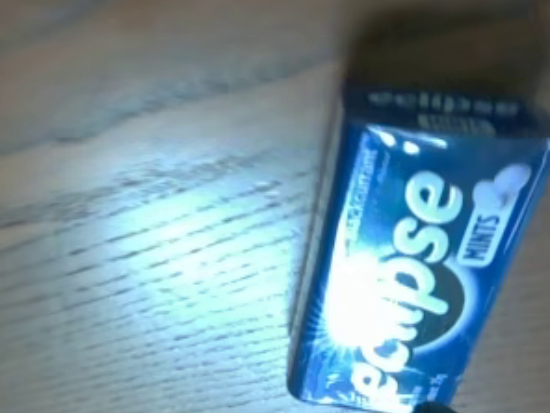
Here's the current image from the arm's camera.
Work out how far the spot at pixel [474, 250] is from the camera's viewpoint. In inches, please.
5.0 in
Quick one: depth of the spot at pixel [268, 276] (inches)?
6.3 in
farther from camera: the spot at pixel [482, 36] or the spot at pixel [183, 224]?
the spot at pixel [183, 224]
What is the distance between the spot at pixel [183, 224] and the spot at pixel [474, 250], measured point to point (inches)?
2.6 in
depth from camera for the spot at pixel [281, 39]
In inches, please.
5.1 in
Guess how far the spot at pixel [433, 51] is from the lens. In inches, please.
5.1 in
